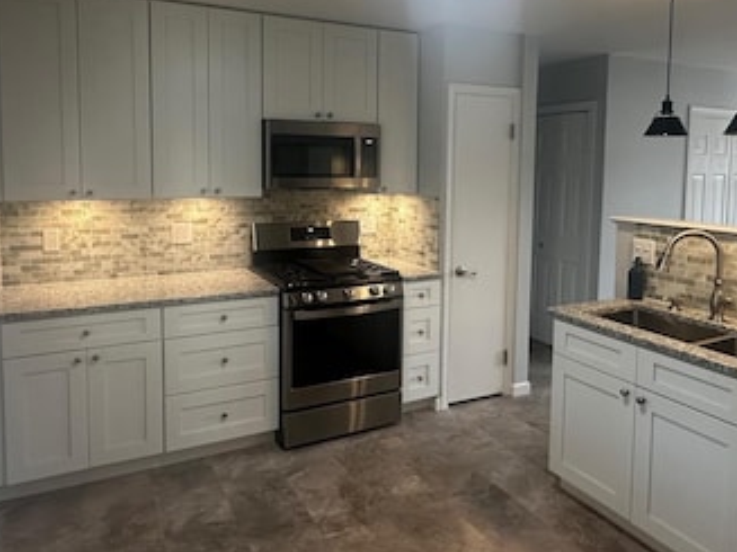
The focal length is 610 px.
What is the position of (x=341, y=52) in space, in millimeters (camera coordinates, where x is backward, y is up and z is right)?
(-3634, 1387, -166)

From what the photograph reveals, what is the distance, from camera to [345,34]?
362 cm

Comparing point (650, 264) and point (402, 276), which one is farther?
point (402, 276)

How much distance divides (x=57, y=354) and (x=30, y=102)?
124cm

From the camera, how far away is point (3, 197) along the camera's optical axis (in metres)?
2.96

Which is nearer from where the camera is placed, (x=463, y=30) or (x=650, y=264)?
(x=650, y=264)

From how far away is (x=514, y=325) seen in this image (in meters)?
4.25

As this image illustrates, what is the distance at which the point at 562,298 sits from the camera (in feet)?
17.3

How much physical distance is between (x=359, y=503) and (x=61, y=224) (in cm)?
215

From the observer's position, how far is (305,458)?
344 centimetres

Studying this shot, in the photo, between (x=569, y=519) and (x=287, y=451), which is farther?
(x=287, y=451)

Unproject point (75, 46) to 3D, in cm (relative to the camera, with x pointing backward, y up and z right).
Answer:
(-296, 117, -148)

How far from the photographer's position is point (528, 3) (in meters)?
3.13

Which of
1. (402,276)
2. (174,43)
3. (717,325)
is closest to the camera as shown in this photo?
(717,325)

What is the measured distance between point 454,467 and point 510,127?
2129 millimetres

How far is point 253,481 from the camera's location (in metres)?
3.22

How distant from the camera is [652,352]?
251cm

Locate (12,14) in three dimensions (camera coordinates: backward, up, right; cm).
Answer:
(-280, 127, -172)

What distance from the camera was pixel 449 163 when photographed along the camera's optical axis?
3824 mm

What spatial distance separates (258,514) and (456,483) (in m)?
0.98

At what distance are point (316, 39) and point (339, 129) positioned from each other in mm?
560

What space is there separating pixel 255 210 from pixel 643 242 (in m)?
2.25

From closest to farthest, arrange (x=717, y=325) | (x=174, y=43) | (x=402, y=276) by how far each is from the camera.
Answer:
(x=717, y=325) < (x=174, y=43) < (x=402, y=276)
